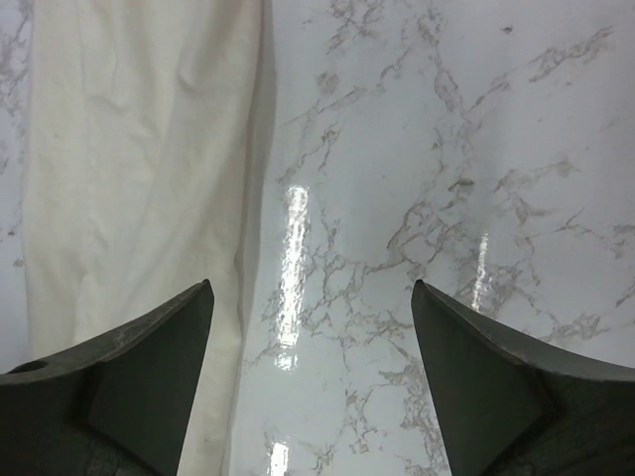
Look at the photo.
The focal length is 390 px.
Please tell me the depth of the surface at (294, 22) as seen from the camera. Give it in inches. 8.9
Pick the farther one: the surface at (194, 90) or the surface at (58, 156). surface at (58, 156)
Can you tell how far the surface at (47, 104) is from the camera, in inches? 11.2
Estimate the distance that separates the surface at (58, 156) and the surface at (47, 104). Give it in inches. 1.5
distance camera the surface at (224, 40)
Give it in inches. 9.4
